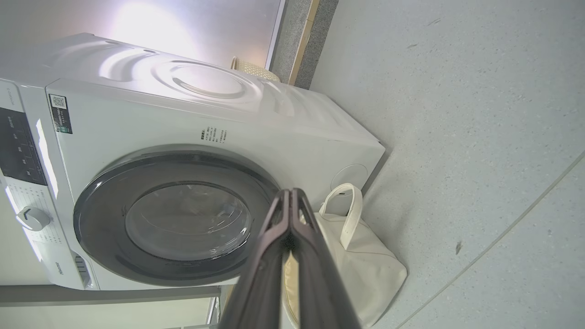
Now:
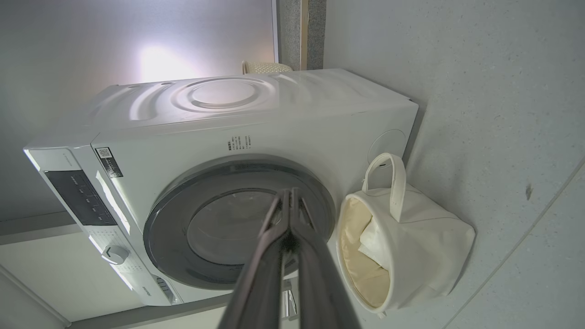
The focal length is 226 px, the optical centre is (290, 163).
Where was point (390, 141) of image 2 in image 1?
[353, 174]
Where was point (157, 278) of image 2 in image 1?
[76, 257]
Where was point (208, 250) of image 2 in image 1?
[143, 238]
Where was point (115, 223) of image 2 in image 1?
[45, 183]
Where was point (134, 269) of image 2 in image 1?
[52, 240]
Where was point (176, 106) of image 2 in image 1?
[154, 77]
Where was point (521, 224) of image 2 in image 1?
[446, 274]
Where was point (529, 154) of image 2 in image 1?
[466, 215]
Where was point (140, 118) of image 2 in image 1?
[112, 77]
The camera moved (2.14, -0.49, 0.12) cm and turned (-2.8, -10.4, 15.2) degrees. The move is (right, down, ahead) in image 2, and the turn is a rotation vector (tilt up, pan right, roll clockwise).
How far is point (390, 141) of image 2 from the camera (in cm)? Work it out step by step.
Same point in image 1: (353, 174)
Lens distortion: small
Corrected for the turn = (353, 174) rotated by (2.8, 10.4, -15.2) degrees = (399, 140)
Disparity in x = 399 − 390 = 9 px, too small to triangulate
Estimated depth ≈ 54.3 cm
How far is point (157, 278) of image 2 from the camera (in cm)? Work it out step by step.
Same point in image 1: (76, 257)
Lens distortion: too large to triangulate
Estimated depth ≈ 62.0 cm
